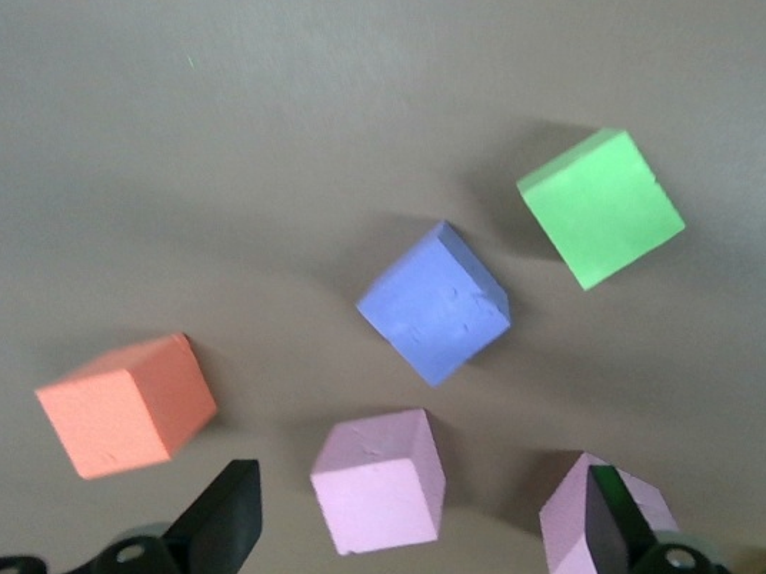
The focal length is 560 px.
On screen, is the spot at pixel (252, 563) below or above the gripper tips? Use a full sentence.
The spot at pixel (252, 563) appears below the gripper tips in the photo.

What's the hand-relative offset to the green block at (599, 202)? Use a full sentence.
The fingertips will meet the green block at (599, 202) after a gripper-frame move of 8.1 cm to the right, 9.3 cm up and 12.2 cm forward.

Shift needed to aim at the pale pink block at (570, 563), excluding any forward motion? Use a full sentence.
Getting the TCP in line with the pale pink block at (570, 563) takes 7.8 cm to the right and 12.4 cm down.

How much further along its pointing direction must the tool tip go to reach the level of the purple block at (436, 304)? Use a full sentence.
The remaining forward travel before the fingers are even with the purple block at (436, 304) is 13.7 cm.

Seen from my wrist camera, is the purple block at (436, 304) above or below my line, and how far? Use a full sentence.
In tool coordinates, the vertical delta from the gripper's pointing axis to the purple block at (436, 304) is 3.9 cm up.

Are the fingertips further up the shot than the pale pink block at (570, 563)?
Yes.

